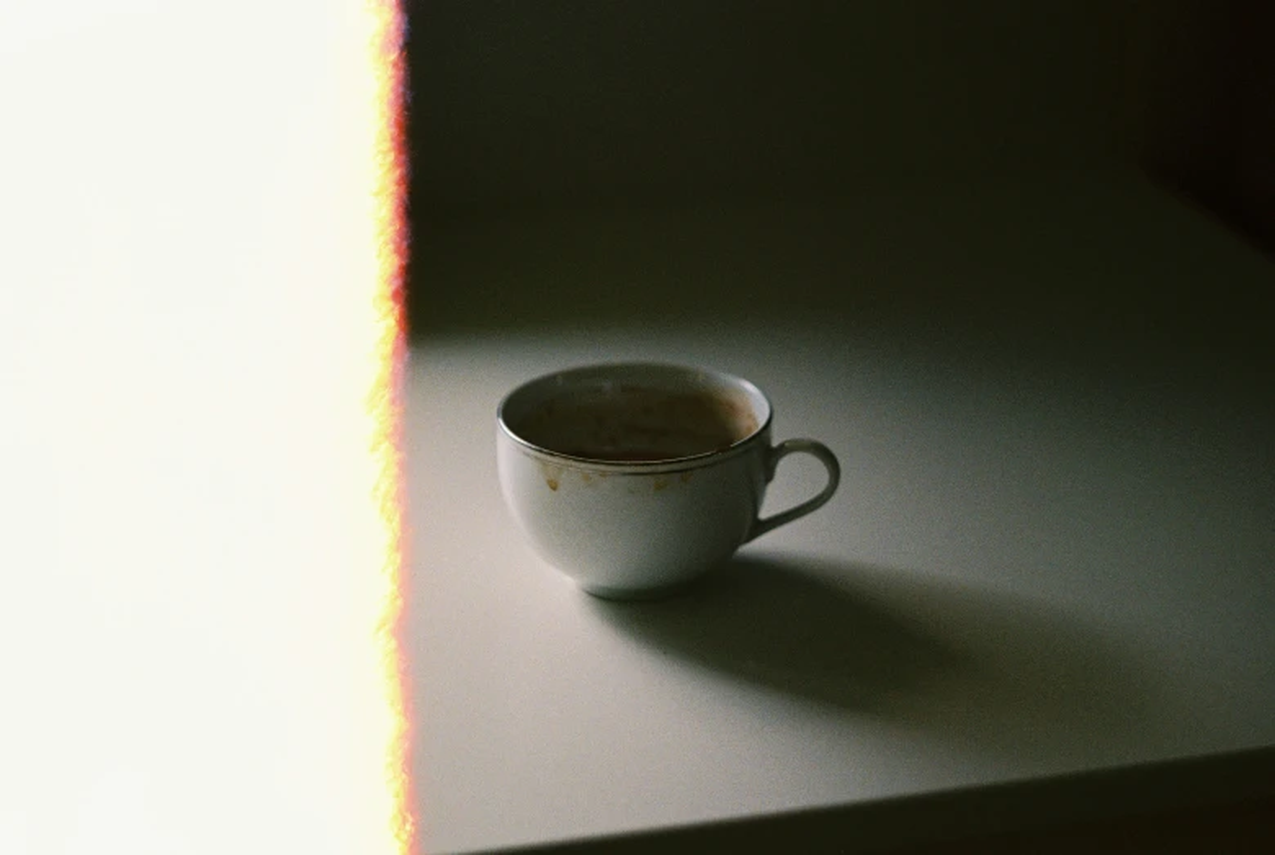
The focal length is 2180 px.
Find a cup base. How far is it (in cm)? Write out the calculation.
Pixel: (638, 592)
Edges: (581, 589), (698, 579)
Span in pixels = sqrt((698 - 581)^2 + (589 - 579)^2) = 117 px
Actual span: about 4.0 cm
Depth = focal length * actual span / span in pixels = 2180 * 4.0 / 117 = 74.5 cm
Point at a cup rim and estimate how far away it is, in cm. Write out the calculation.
Pixel: (639, 466)
Edges: (496, 420), (773, 417)
Span in pixels = sqrt((773 - 496)^2 + (420 - 417)^2) = 277 px
Actual span: about 9.2 cm
Depth = focal length * actual span / span in pixels = 2180 * 9.2 / 277 = 72.4 cm
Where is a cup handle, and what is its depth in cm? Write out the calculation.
Pixel: (809, 502)
Edges: (746, 541), (823, 443)
Span in pixels = sqrt((823 - 746)^2 + (541 - 443)^2) = 125 px
Actual span: about 4.3 cm
Depth = focal length * actual span / span in pixels = 2180 * 4.3 / 125 = 75.0 cm
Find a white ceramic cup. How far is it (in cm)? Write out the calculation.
Pixel: (641, 471)
Edges: (501, 468), (837, 478)
Span in pixels = sqrt((837 - 501)^2 + (478 - 468)^2) = 336 px
Actual span: about 11.2 cm
Depth = focal length * actual span / span in pixels = 2180 * 11.2 / 336 = 72.7 cm
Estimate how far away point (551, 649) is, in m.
0.717
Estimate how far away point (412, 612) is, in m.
0.739
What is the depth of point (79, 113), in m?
1.030
